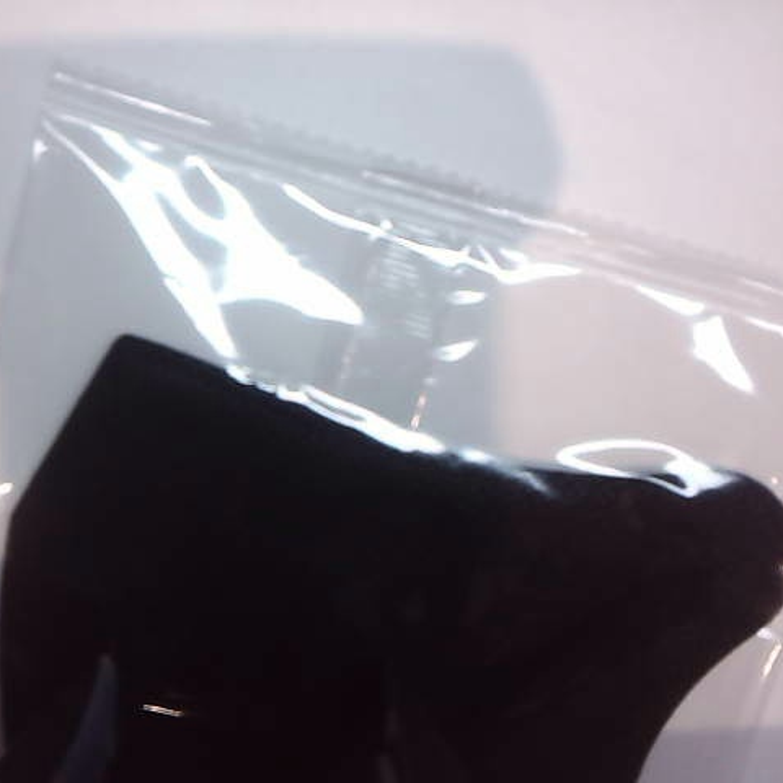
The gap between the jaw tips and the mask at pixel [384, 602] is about 0.8 in.
